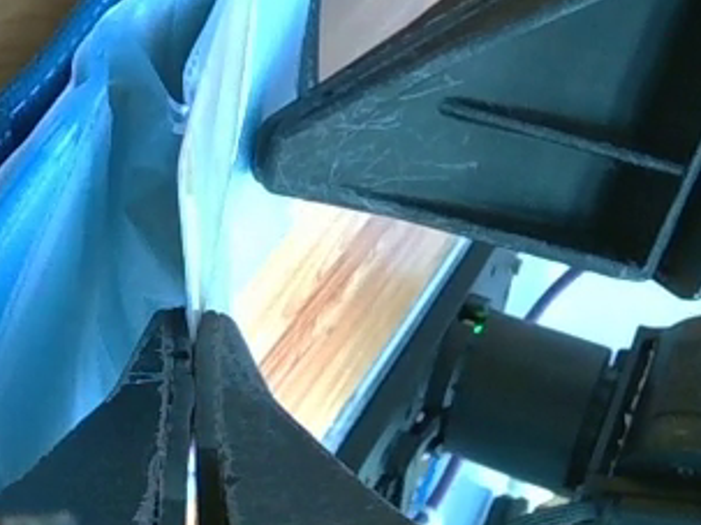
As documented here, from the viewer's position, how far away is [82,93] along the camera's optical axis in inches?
5.24

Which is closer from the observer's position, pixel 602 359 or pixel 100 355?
pixel 100 355

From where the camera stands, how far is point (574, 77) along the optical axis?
197mm

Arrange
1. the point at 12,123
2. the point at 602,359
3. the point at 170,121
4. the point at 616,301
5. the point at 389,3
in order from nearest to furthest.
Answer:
the point at 12,123
the point at 170,121
the point at 389,3
the point at 602,359
the point at 616,301

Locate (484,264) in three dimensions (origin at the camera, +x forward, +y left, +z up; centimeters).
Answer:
(43.5, -5.5, 0.0)

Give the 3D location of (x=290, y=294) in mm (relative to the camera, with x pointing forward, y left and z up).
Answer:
(261, 16, -8)

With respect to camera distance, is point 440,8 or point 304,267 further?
point 304,267

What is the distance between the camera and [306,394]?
0.302m

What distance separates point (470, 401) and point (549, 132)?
0.720 feet

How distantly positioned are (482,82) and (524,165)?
20 millimetres

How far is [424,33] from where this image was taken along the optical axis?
0.193 meters

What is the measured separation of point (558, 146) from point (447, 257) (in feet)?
0.707

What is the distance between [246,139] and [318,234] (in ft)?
0.287

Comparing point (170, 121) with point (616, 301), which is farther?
point (616, 301)

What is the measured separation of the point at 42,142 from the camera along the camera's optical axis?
0.420 feet

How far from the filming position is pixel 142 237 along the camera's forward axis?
0.485 feet

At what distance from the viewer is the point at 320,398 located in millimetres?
317

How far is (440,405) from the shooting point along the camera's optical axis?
40.2 cm

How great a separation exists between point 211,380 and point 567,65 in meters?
0.113

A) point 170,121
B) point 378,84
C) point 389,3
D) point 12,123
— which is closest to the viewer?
point 12,123

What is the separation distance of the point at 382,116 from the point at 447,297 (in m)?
0.231

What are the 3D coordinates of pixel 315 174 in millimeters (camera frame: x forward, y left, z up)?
(190, 7, 17)

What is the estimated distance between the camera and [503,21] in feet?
0.614
